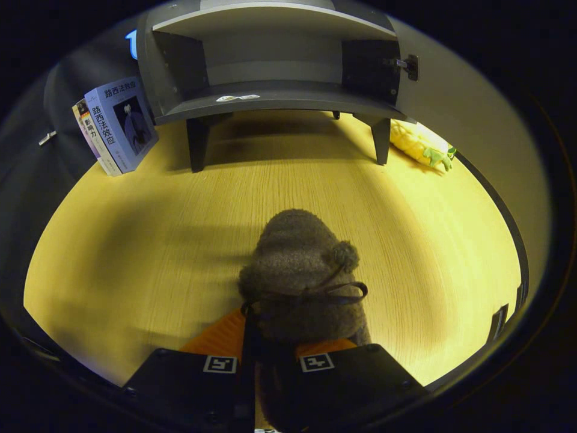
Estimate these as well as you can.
(1) How far is pixel <178, 165> away from the small white label at <232, 98>? I need it in centimetres. Round it. Number only.
Solution: 8
(2) How far does the camera sit from the grey shoe cabinet at <267, 99>? I need it in centimetres. Round it. Number only.
Solution: 9
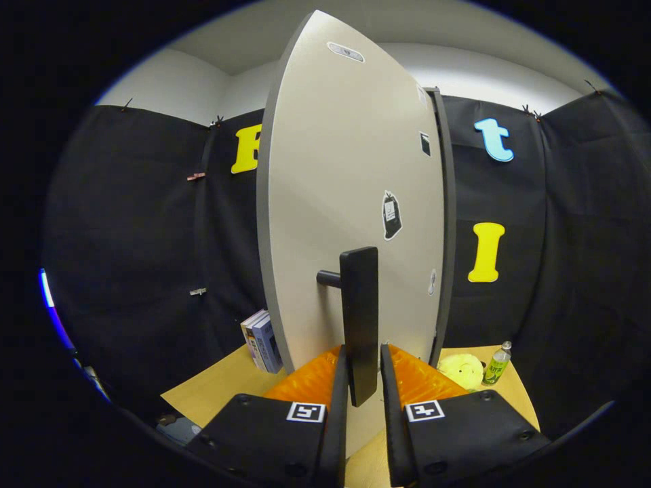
(3) How far is the yellow plush toy at <463, 372> away from pixel <184, 323>? I need it in centimetres. Round it. Number only.
Solution: 57
(4) How far does the camera sit from the light wooden table at <219, 394>? I need it in centimetres. Round it. Number only.
Solution: 23
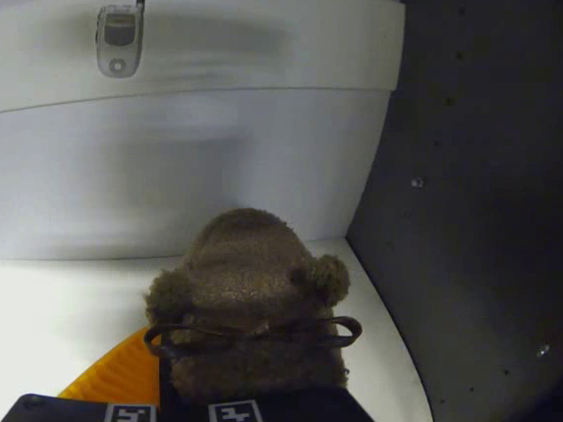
(5) How far is the cabinet floor at <36, 336> away from pixel <365, 397>? I need it in centimetres. Round it. Number only.
Solution: 25
(6) How far does the camera sit from the shelf at <234, 51>? I need it in centimetres. Round it. Number only.
Solution: 16
